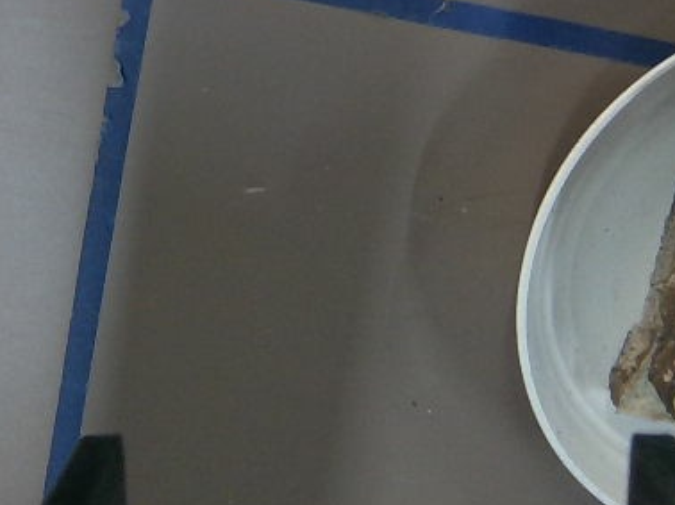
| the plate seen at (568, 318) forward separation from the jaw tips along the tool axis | 13.8 centimetres |
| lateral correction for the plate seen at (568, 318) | Right |
